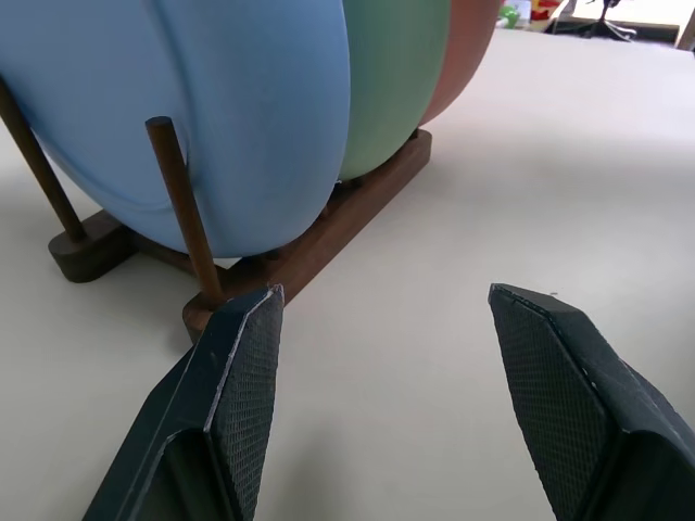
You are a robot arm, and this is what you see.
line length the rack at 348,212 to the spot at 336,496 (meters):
0.145
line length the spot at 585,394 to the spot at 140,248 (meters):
0.223
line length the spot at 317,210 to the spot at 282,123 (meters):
0.044
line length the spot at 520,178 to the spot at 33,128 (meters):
0.274
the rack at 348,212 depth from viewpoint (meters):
0.234
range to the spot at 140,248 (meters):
0.229
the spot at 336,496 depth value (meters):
0.127
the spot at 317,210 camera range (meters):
0.158
